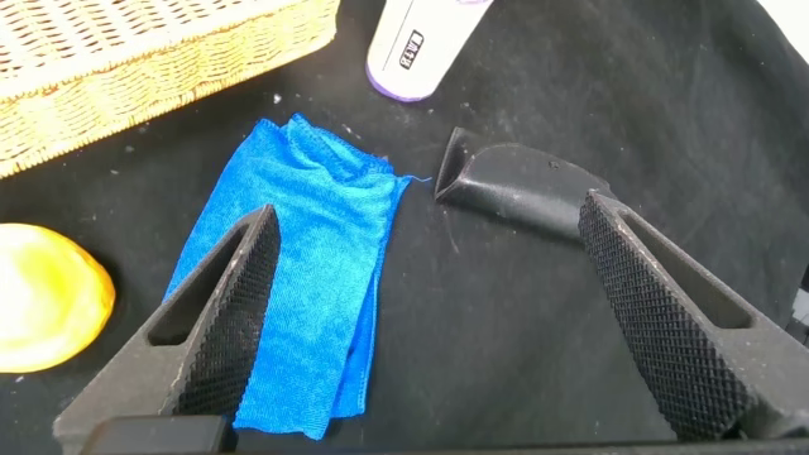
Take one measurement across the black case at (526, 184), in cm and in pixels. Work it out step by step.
Actual size ≈ 6.3 cm
Edge pixels: (515, 223), (537, 151)
Size in pixels = √((537 − 515)² + (223 − 151)²) = 75 px
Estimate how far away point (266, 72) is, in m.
0.304
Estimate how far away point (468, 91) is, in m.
0.363
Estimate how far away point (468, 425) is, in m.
0.275
